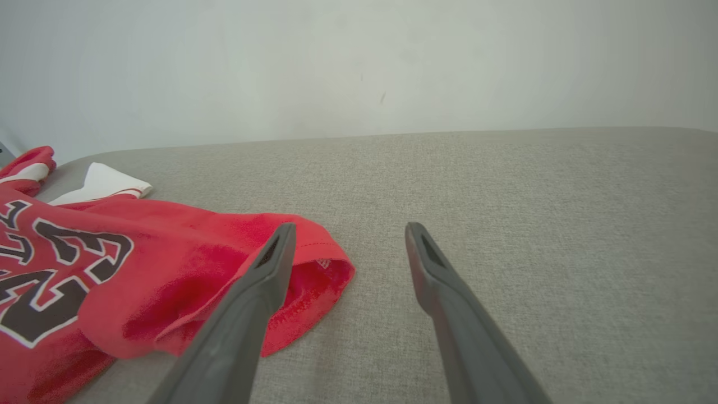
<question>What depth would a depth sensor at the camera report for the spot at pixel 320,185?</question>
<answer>About 259 mm</answer>
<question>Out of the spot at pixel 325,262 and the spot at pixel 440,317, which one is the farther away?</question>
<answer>The spot at pixel 325,262</answer>
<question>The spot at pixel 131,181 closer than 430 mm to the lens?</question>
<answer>Yep</answer>
